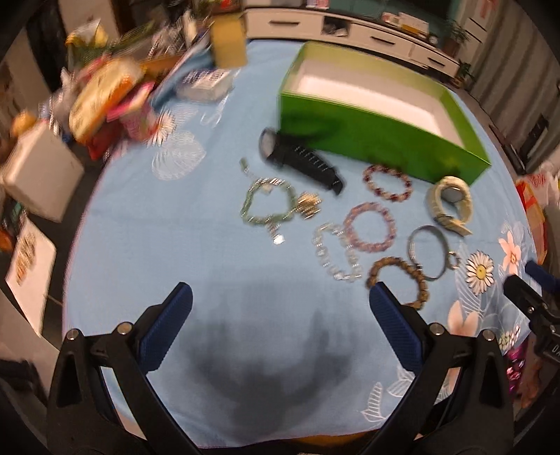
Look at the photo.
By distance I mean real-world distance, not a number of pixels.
| pixel 193,204 → pixel 394,113 length | 13.4 in. |
| depth of pixel 419,66 | 51.6 in. |
| real distance pixel 455,302 to pixel 184,261 | 11.4 in. |
| range to pixel 323,354 | 6.0 in. |
| distance from camera to pixel 455,302 | 6.6 in. |
| depth reading for pixel 394,113 | 11.6 in. |
